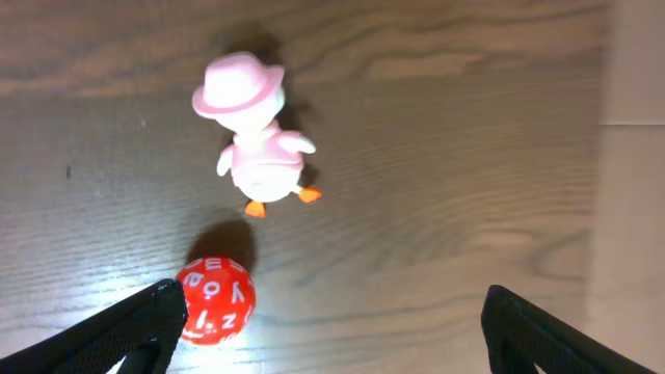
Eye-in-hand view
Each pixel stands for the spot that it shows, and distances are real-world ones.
Find the distance between the spot at <610, 49> and the spot at <246, 36>.
Answer:
about 36.5 cm
The spot at <630, 294> — depth?
Answer:
about 42.3 cm
The spot at <117, 326> is how far from the spot at <325, 45>?
Answer:
about 24.8 cm
What depth does the camera see the spot at <117, 326> at?
Answer:
about 7.1 cm
Please give distance of the spot at <630, 294> from the spot at <506, 77>.
Answer:
about 33.8 cm
Depth reading at the spot at <246, 36>?
Answer:
about 25.4 cm
What distance is the spot at <63, 39> from the camera at?
Answer:
about 22.4 cm
How much distance separates the camera from the spot at <506, 77>?
Answer:
about 31.8 cm
